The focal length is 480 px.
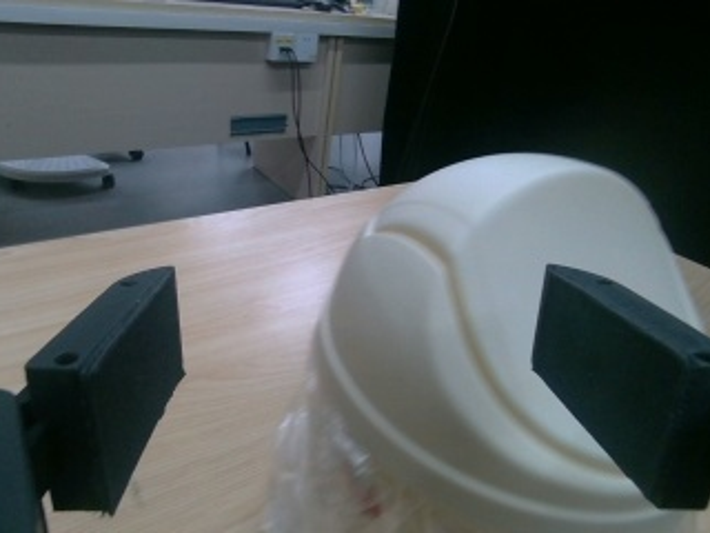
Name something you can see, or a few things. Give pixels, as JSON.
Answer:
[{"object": "lid", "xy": [506, 334]}]

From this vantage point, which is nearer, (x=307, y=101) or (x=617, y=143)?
(x=617, y=143)

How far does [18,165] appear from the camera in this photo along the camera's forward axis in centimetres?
162.0

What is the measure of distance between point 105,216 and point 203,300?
1421 mm

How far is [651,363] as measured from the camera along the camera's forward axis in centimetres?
7.5

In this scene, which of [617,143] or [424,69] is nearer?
[617,143]

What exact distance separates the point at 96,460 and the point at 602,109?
1228 mm

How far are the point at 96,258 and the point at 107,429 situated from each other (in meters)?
0.41

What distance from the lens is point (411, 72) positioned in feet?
4.95

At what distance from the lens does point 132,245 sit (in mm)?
446

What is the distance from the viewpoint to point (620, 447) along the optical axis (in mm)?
81

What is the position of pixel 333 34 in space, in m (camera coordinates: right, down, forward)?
(-0.070, -0.746, 1.536)

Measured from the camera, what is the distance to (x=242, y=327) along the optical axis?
1.216 ft

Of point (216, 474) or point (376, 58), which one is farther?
point (376, 58)

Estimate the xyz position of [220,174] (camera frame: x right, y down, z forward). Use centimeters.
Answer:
(-58.8, -40.4, 205.2)

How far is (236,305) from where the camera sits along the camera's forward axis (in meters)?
0.39

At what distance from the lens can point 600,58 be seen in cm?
107.1

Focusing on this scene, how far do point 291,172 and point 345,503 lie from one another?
1.79 meters
